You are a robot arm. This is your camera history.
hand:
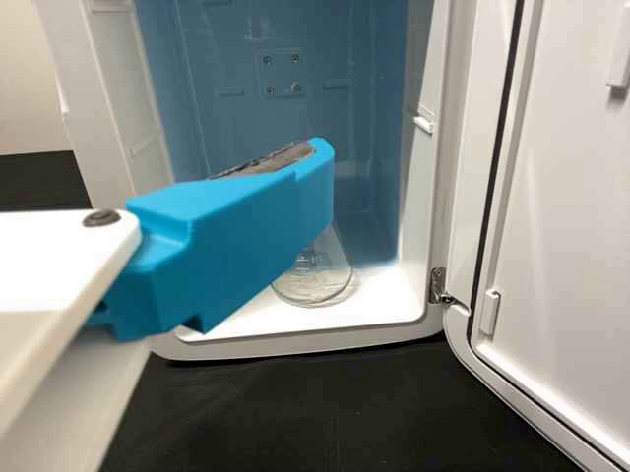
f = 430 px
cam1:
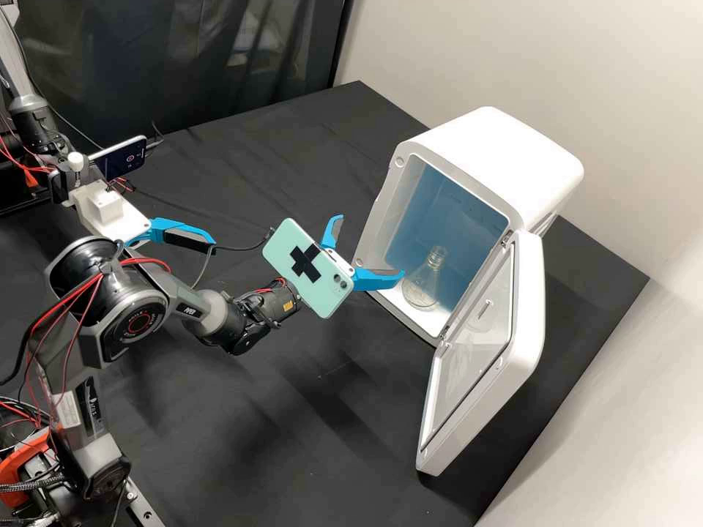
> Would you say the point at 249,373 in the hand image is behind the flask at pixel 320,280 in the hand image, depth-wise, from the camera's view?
no
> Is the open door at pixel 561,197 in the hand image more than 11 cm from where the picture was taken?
yes
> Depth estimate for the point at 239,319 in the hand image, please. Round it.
39 cm
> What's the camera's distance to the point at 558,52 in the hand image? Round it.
22 cm
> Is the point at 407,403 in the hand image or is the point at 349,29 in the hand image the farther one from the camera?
the point at 349,29 in the hand image
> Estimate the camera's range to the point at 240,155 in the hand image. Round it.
47 cm
